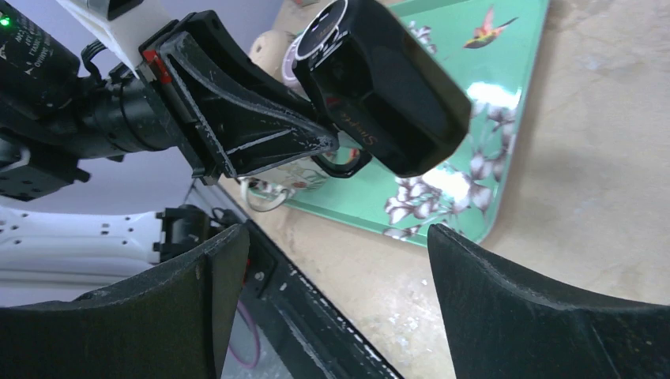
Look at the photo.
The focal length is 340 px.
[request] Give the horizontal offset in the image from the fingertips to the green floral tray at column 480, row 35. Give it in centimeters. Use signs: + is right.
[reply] 15.9
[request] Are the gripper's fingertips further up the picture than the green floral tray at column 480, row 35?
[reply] no
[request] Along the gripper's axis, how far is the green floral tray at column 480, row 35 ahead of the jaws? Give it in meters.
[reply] 0.300
